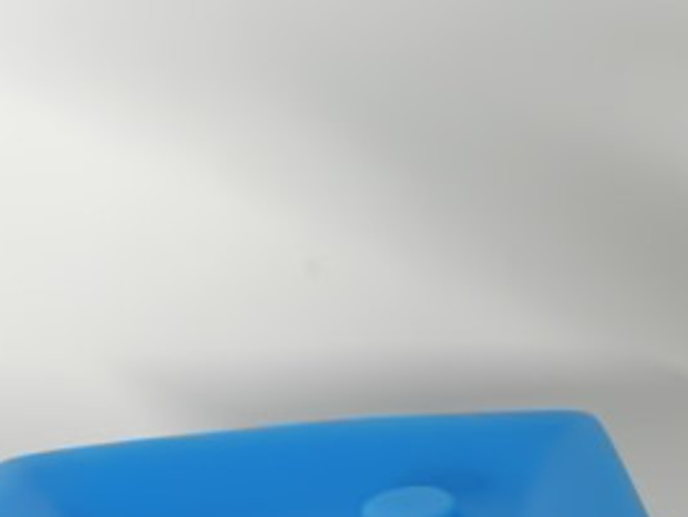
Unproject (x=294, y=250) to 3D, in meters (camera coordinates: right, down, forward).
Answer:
(-0.006, -0.001, 0.145)

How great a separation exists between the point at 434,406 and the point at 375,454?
41 millimetres

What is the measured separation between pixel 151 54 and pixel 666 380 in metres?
0.068

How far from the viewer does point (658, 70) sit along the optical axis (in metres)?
0.141

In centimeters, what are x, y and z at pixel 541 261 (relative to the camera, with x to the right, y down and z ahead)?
(2.2, 0.0, 14.5)

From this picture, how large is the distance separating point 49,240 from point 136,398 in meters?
0.020

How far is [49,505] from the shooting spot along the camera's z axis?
4.16 inches

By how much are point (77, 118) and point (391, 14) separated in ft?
0.116

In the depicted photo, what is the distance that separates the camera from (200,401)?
14.8 centimetres

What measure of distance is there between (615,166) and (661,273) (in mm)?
13

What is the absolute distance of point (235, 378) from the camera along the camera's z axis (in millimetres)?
148

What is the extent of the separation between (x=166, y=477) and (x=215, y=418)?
1.63 inches

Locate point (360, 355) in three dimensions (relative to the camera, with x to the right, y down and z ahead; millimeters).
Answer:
(2, 11, 147)

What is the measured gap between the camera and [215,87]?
141 mm

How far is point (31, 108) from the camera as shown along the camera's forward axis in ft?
0.463

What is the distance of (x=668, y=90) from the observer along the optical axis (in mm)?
141

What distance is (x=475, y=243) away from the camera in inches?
5.69

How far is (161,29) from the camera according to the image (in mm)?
140
